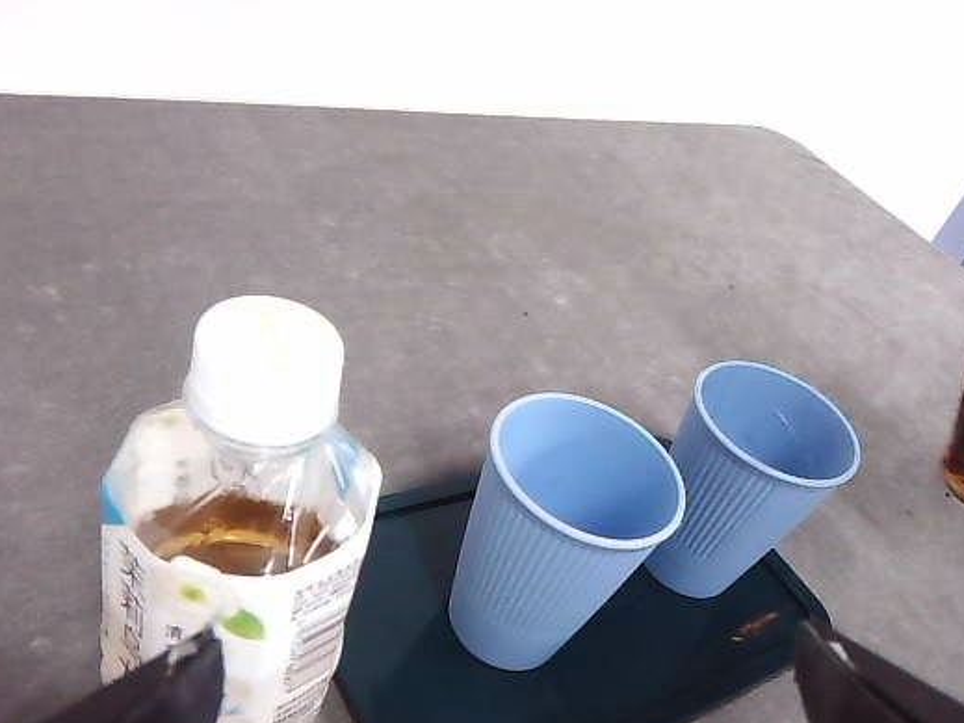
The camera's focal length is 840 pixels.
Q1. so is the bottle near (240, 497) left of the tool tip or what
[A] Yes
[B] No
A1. A

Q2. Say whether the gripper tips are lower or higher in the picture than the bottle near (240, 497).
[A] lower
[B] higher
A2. A

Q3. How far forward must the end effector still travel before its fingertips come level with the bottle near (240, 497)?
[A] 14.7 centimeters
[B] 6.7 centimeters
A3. B

